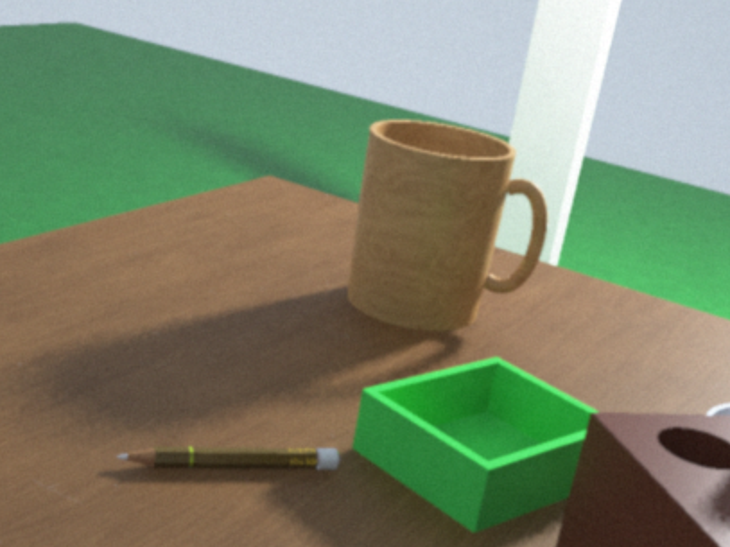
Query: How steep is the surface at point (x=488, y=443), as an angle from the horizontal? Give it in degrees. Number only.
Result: 0
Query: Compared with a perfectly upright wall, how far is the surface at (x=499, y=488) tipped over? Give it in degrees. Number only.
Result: 0
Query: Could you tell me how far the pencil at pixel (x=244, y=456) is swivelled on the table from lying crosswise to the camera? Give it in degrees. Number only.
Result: 16
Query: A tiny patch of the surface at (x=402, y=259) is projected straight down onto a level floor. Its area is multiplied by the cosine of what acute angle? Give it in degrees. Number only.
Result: 88
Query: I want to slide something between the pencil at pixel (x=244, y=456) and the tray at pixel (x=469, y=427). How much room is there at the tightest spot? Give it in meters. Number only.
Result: 0.02
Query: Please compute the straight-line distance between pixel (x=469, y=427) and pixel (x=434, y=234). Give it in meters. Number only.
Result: 0.15
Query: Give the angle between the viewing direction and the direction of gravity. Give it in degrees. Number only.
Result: 71
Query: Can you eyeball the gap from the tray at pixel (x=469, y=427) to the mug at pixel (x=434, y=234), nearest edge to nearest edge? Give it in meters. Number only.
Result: 0.11
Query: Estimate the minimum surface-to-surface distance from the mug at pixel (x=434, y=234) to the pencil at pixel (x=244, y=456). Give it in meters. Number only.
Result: 0.20
